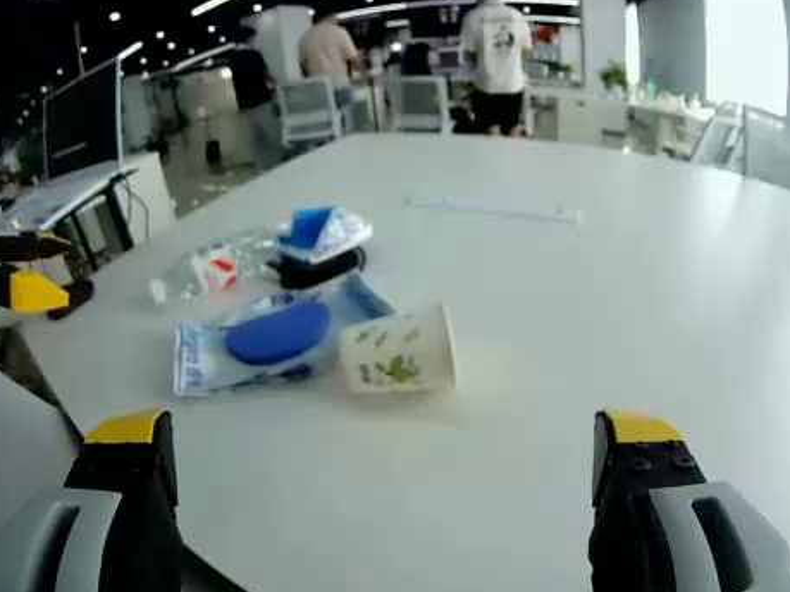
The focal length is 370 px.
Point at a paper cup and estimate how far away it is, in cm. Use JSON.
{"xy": [401, 351], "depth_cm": 24.7}
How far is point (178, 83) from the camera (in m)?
4.340
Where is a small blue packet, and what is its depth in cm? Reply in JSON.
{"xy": [207, 369], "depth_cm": 30.1}
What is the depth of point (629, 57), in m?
3.871
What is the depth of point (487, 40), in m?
2.220
